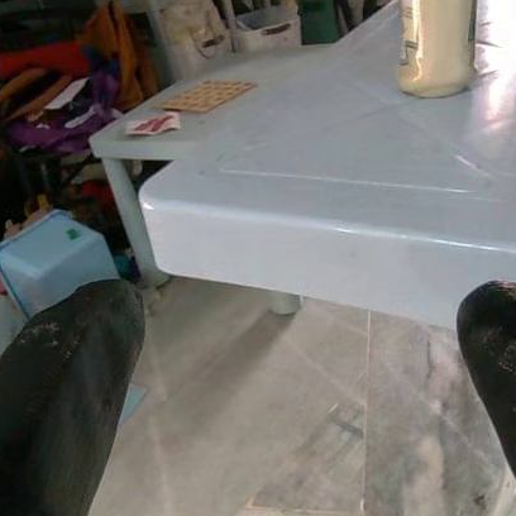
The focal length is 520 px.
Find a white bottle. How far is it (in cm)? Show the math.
Position in the image: (438, 6)
Opposite edges: (403, 37), (474, 38)
Apparent size = √((474 − 403)² + (38 − 37)²) = 71 px
Physical size ≈ 3.8 cm
Distance = focal length × physical size / apparent size = 520 × 3.8 / 71 = 27.8 cm
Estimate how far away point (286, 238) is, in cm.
22.6
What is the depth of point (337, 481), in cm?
92.7
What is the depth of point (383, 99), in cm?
31.6
